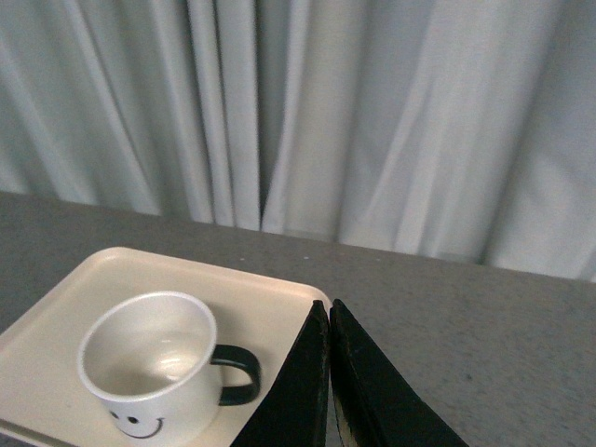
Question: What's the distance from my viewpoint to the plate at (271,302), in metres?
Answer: 0.42 metres

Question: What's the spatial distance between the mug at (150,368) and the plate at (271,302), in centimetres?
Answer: 14 centimetres

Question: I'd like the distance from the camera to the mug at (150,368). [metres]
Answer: 0.34 metres

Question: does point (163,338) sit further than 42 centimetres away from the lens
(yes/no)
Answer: no

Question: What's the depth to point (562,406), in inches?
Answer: 12 inches

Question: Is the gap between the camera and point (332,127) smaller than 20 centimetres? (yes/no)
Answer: no

